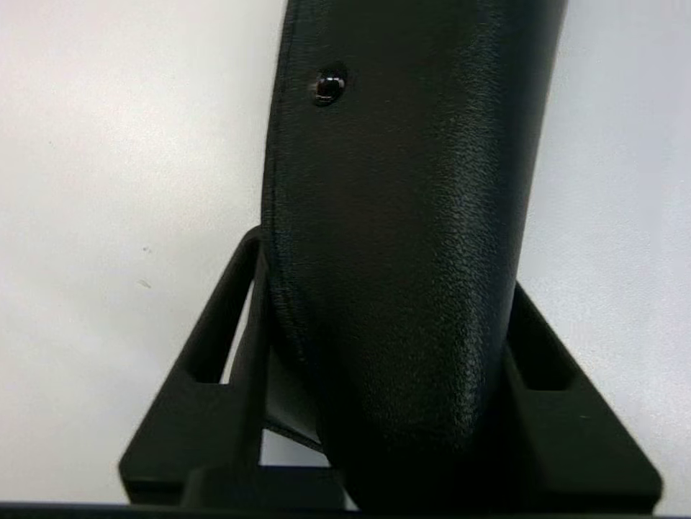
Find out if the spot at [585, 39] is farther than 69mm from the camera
yes
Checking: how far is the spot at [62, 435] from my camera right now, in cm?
approximately 15.2cm
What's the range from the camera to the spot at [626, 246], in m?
approximately 0.144m
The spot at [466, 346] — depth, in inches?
approximately 3.1in
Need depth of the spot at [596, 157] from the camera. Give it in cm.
approximately 15.2cm
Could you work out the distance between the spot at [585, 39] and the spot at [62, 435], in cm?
approximately 22.4cm
